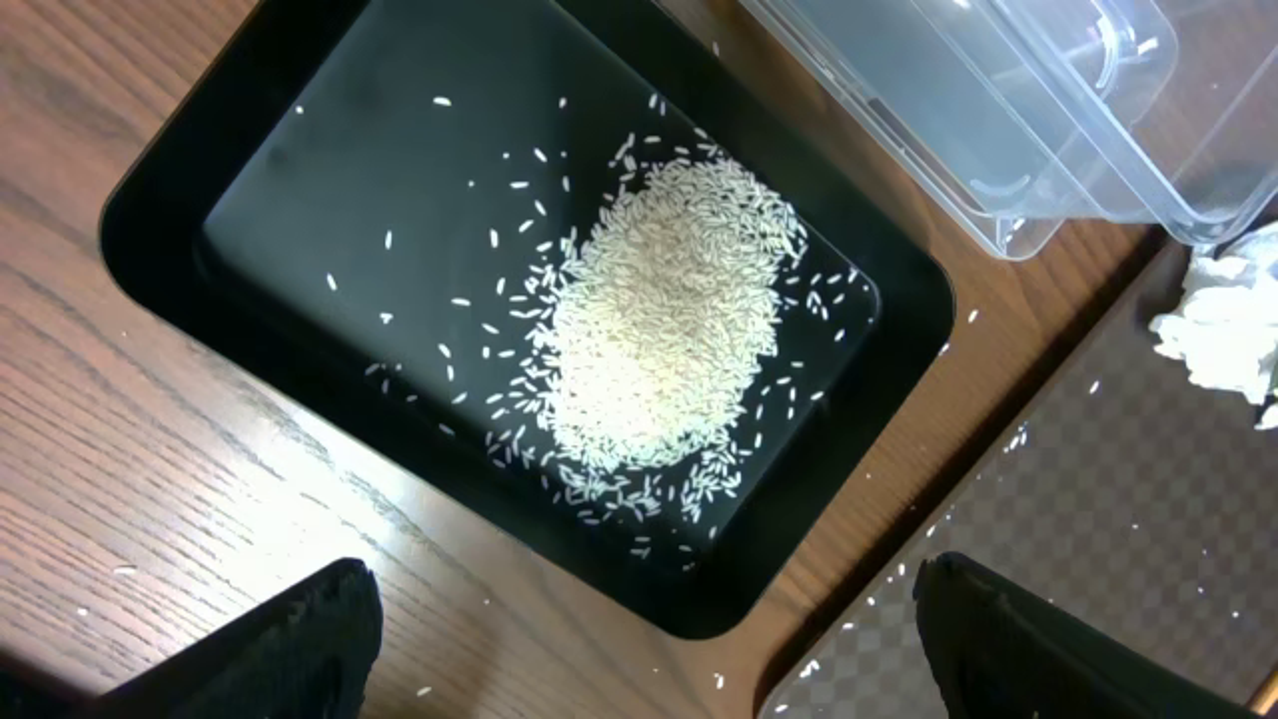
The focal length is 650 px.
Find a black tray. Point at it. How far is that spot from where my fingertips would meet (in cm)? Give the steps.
Where the fingertips would meet: at (637, 591), depth ≈ 9.5 cm
Black tray: at (308, 156), depth ≈ 24.6 cm
Forward = object depth − fingertip depth = 24.6 − 9.5 = 15.1 cm
Right of the fingertips ≈ -12.7 cm
Down from the fingertips ≈ -11.2 cm
Total distance = √(forward² + right² + down²) = √(15.1² + (-12.7)² + (-11.2)²) = 22.7 cm
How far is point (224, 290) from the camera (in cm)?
24.7
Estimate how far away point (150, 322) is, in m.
0.245
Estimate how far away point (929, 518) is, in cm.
32.5
